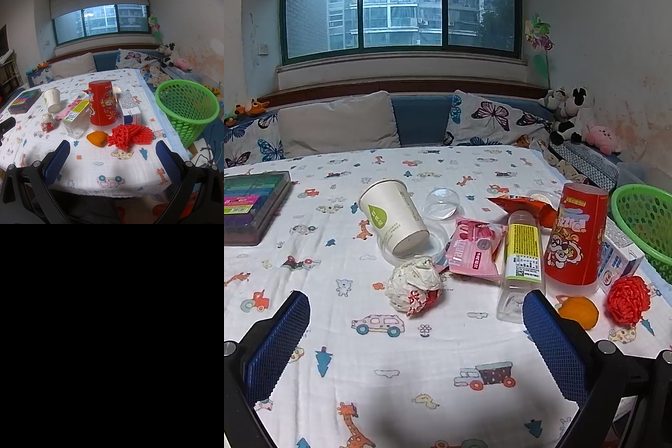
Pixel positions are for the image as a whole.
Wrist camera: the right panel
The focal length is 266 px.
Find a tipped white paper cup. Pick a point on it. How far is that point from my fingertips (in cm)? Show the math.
Where the fingertips would meet: pixel (413, 287), depth ≈ 13.1 cm
Tipped white paper cup: pixel (393, 215), depth ≈ 31.7 cm
Forward = object depth − fingertip depth = 31.7 − 13.1 = 18.6 cm
Right of the fingertips ≈ -2.5 cm
Down from the fingertips ≈ -3.9 cm
Distance = √(forward² + right² + down²) = √(18.6² + (-2.5)² + (-3.9)²) = 19.2 cm
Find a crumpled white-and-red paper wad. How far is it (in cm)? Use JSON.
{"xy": [415, 285], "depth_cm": 24.4}
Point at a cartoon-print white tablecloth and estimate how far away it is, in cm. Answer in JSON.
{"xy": [337, 360], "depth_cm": 22.0}
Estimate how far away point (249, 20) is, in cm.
108.7
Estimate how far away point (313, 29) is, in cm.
166.3
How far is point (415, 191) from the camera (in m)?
0.497
